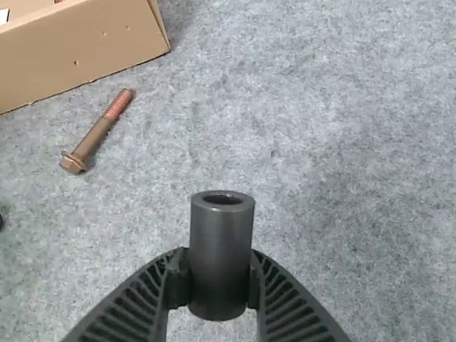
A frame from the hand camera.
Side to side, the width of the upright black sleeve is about 20 mm.
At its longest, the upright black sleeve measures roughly 42 mm.
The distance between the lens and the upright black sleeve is 118 mm.
